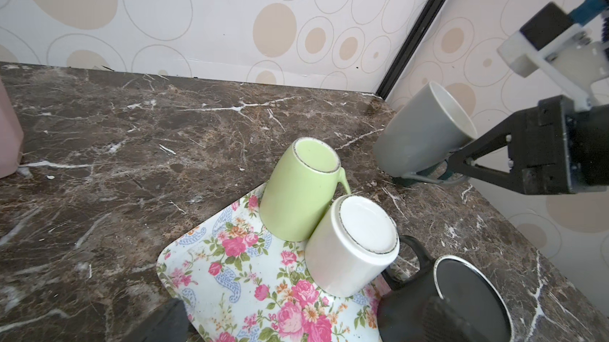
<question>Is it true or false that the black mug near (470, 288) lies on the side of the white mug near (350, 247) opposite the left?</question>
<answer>true</answer>
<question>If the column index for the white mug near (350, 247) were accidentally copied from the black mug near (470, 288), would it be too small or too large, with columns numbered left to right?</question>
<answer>too large</answer>
